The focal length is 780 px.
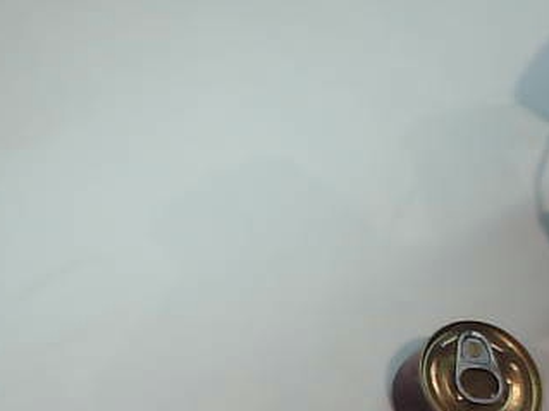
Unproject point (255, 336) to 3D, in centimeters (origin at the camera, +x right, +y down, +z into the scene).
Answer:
(-0.9, 6.2, 36.9)

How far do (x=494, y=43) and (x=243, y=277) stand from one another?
0.758ft

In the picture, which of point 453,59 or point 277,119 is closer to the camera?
point 277,119

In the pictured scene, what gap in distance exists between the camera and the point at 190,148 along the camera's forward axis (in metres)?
0.41

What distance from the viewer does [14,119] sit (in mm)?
399

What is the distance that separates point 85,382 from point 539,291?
0.772ft

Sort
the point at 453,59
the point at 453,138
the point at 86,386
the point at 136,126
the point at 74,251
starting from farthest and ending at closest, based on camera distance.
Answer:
the point at 453,59
the point at 453,138
the point at 136,126
the point at 74,251
the point at 86,386

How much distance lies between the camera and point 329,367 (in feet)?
1.21

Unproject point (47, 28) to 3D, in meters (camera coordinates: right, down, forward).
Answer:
(-0.127, -0.100, 0.433)

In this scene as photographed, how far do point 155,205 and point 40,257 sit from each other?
2.52 inches

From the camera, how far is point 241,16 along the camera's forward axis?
469 mm

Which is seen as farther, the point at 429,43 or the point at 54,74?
the point at 429,43

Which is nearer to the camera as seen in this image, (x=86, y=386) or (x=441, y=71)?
(x=86, y=386)

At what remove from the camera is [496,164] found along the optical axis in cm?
45.4

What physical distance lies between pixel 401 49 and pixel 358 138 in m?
0.07

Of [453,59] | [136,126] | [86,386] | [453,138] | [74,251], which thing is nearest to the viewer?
[86,386]

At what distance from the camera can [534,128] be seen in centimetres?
47.4

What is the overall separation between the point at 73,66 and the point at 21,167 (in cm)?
7.1

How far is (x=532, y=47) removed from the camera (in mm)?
507

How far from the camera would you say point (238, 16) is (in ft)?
1.54

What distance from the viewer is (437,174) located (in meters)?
0.44

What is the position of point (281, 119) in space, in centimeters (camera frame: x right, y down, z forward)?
(0.3, -4.7, 43.7)

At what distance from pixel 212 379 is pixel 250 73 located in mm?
182
